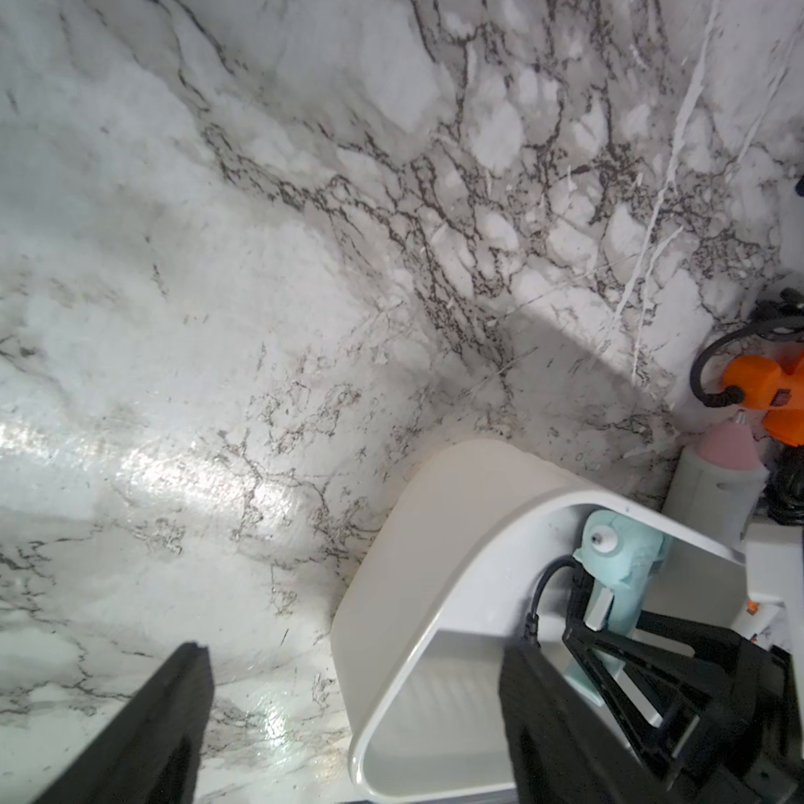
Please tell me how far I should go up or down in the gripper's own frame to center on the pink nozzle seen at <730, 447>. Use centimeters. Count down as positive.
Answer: +5.2
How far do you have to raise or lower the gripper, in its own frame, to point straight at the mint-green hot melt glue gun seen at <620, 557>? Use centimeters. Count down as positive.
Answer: +8.8
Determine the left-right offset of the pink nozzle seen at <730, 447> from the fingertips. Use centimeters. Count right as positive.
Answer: +22.8
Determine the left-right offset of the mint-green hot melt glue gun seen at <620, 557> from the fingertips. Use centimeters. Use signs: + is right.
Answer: +14.5
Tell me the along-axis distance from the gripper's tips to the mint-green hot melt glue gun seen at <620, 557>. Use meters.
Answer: 0.120
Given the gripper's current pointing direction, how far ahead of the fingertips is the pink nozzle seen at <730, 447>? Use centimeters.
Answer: 16.9
